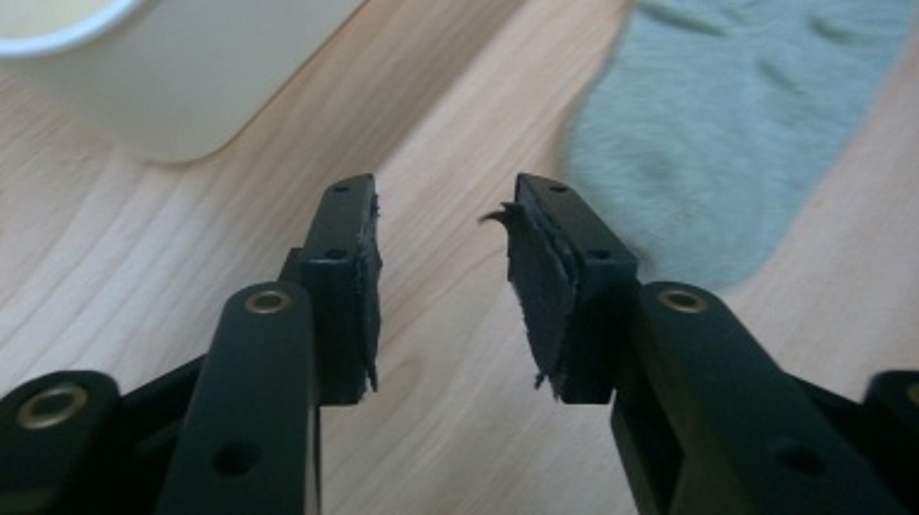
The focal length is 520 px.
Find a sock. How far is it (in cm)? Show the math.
Location: (744, 95)
Edge pixels: (627, 25), (843, 145)
Span in the image = sqrt((843 - 627)^2 + (145 - 25)^2) = 247 px
Actual span ≈ 8.3 cm
Distance = focal length * actual span / span in the image = 520 * 8.3 / 247 = 17.5 cm
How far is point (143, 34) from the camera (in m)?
0.100
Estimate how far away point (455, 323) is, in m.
0.157
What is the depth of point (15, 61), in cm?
9.0
